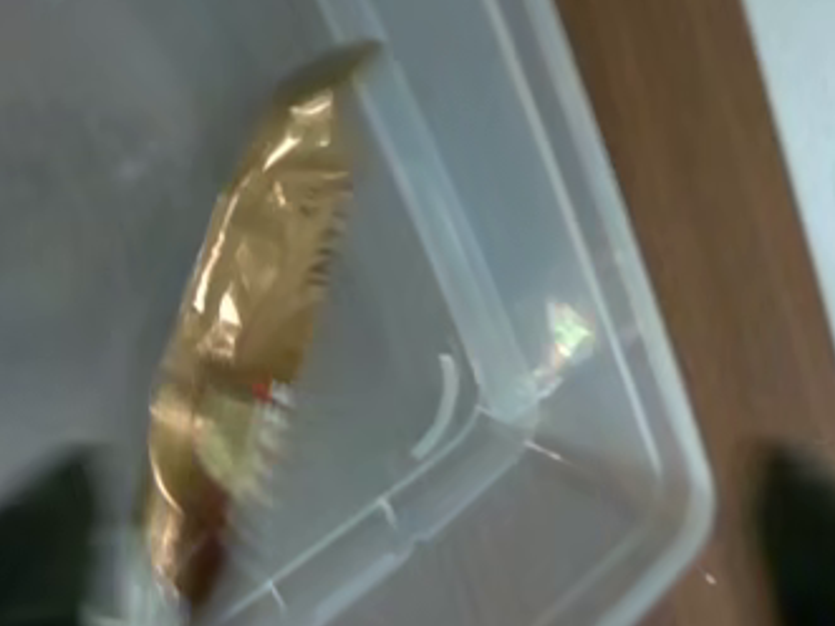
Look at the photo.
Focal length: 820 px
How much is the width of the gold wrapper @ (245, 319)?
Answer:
44 millimeters
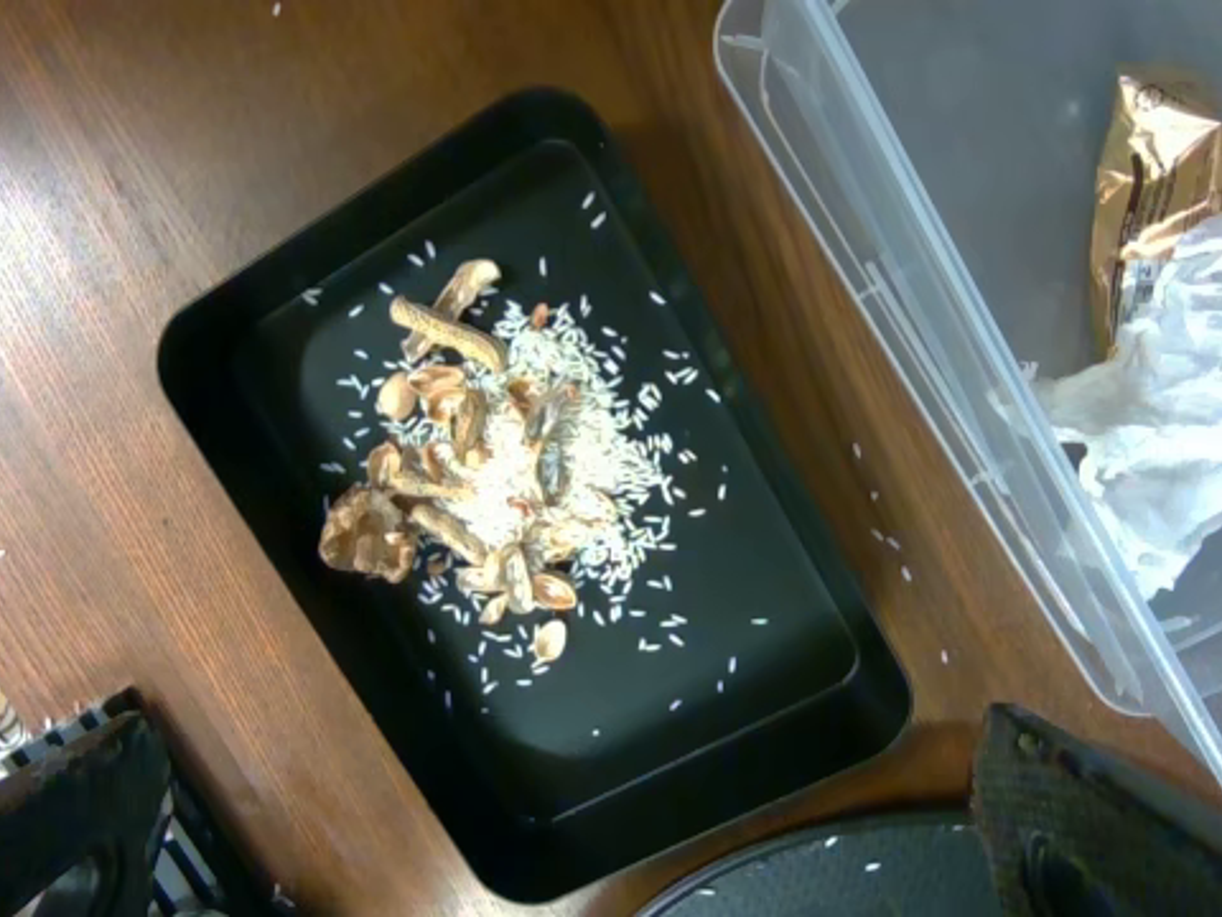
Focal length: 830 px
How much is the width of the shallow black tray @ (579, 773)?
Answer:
192 millimeters
